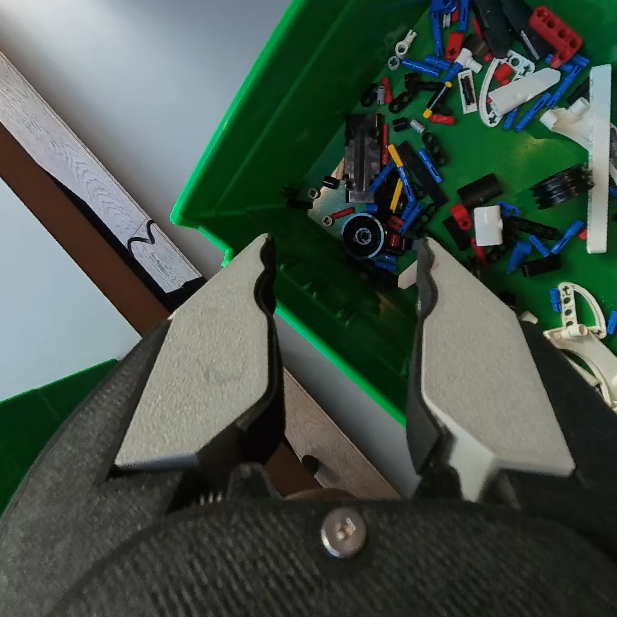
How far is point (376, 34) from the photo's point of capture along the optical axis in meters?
0.181

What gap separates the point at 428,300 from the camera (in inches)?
3.92

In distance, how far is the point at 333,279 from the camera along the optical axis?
22.1cm

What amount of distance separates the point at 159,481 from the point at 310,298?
0.135m

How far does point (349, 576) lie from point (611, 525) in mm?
39

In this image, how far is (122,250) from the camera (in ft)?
1.011

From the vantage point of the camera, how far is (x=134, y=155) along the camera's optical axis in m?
0.296

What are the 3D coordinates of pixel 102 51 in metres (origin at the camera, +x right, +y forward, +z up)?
(-0.152, 0.277, 0.195)

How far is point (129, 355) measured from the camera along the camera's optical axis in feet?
0.287

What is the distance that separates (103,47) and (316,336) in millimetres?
279

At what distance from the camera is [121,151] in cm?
29.8

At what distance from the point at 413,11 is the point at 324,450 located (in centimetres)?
107.6

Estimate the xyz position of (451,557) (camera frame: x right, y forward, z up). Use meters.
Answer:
(0.019, 0.049, -0.032)

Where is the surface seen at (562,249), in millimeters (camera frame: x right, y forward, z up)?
(161, 213, 38)

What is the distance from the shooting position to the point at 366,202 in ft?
0.776

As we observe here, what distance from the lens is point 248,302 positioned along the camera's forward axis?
10.0 cm
